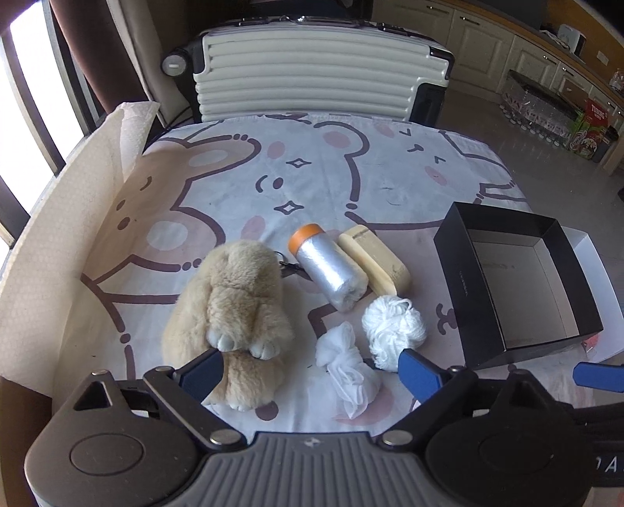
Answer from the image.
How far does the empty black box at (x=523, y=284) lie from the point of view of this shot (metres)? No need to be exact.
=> 0.33 metres
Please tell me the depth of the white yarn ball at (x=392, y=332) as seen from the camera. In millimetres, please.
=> 249 millimetres
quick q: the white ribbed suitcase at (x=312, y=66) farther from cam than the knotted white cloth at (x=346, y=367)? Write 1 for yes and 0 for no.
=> 1
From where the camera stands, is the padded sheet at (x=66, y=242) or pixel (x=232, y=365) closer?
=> Pixel (x=232, y=365)
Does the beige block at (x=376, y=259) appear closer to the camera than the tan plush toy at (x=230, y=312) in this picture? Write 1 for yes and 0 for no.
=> 0
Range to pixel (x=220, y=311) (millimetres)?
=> 213 millimetres
